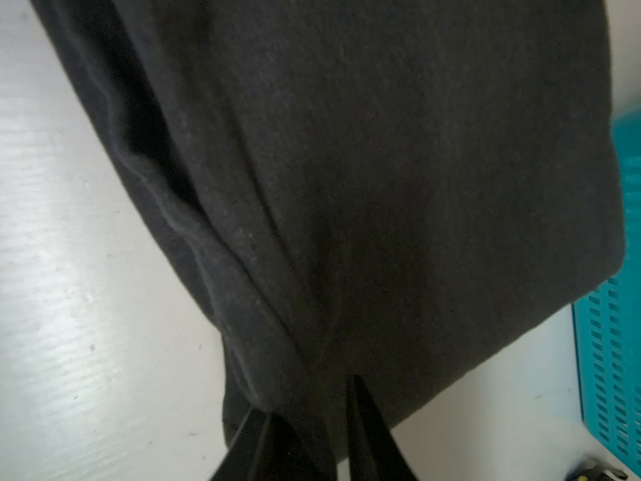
- Wrist-cam up/down from the gripper axis toward the trousers at (377, 169): up
- the trousers at (377, 169) L/R of the gripper: right
